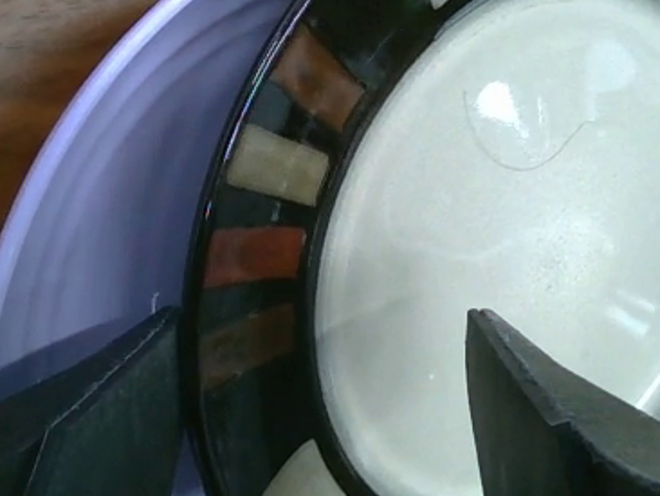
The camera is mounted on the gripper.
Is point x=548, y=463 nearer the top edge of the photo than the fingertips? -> no
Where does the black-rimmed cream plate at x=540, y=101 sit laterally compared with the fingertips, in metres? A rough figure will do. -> right: 0.05 metres
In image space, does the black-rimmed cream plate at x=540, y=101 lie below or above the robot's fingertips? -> above
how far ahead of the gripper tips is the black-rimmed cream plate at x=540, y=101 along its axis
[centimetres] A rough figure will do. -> about 6 centimetres
